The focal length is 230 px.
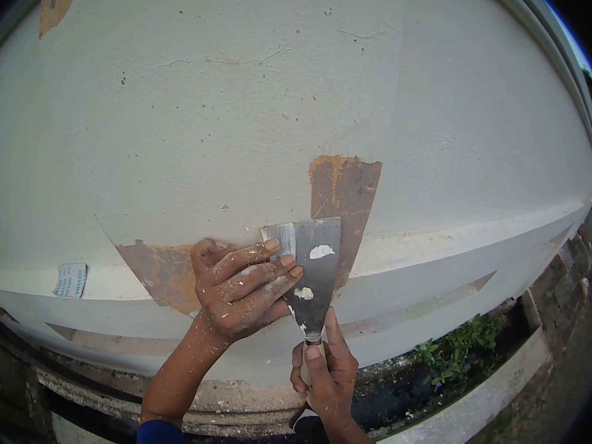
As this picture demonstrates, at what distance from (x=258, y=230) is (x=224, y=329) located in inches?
4.41

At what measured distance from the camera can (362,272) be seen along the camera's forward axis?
0.965 ft

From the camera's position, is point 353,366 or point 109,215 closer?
point 109,215

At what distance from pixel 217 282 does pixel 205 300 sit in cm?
1.8

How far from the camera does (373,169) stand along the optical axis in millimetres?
180

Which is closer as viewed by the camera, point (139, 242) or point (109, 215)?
point (109, 215)

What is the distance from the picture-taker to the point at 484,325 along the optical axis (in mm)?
1504

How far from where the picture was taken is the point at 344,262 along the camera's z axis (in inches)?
10.30

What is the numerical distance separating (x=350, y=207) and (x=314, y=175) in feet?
0.17

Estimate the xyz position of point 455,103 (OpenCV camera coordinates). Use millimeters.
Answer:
(198, -147, 199)

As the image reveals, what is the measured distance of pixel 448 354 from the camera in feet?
5.22

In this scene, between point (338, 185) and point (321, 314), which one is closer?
point (338, 185)

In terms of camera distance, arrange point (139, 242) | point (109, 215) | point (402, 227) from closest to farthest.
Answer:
point (109, 215)
point (139, 242)
point (402, 227)

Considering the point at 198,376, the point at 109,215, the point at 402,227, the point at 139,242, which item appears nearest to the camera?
the point at 109,215

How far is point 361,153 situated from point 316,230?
0.08 m

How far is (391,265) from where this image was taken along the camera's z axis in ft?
0.99

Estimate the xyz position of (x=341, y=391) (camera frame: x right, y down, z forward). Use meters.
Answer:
(0.049, 0.171, 0.181)

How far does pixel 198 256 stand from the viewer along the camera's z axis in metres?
0.18

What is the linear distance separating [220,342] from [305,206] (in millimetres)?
171

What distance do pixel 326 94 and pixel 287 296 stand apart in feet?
0.58

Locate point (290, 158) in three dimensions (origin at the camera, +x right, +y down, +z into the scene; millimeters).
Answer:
(-4, -47, 162)

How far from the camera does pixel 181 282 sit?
9.39 inches

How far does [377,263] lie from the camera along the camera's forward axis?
12.05 inches
